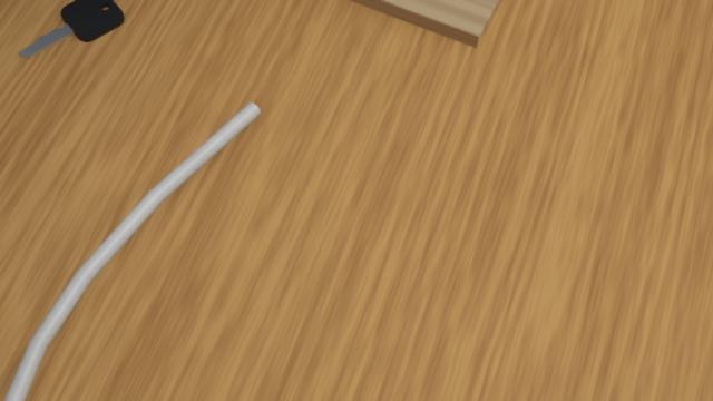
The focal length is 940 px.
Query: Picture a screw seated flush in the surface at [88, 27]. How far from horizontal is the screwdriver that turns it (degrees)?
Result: 90 deg.
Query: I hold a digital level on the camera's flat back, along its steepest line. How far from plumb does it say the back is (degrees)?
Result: 60 deg.
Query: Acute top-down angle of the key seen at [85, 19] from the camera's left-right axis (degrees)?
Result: 39 deg.
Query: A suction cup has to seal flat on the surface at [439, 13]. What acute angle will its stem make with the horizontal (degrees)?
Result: 89 deg.
